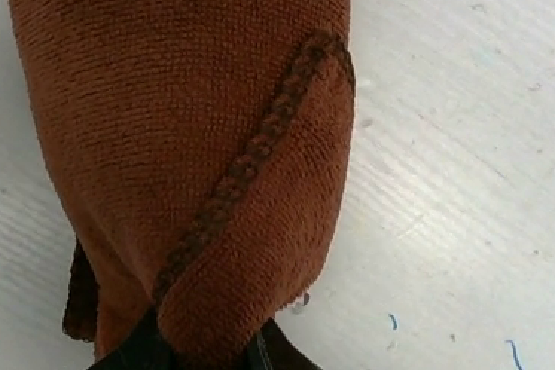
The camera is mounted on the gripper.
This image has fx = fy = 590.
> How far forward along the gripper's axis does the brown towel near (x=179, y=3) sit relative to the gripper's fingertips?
Approx. 2.5 centimetres.
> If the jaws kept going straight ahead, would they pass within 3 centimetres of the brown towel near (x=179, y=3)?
Nope.
